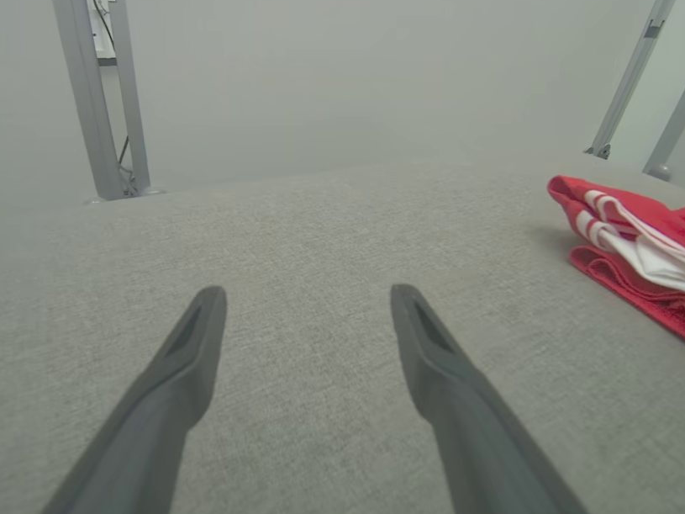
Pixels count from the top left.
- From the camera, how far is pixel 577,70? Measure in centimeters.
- Roughly 81.4 cm from the viewpoint.
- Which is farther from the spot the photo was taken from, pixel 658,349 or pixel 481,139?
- The farther one is pixel 481,139.
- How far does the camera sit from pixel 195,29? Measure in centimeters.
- 47.9 cm or so.
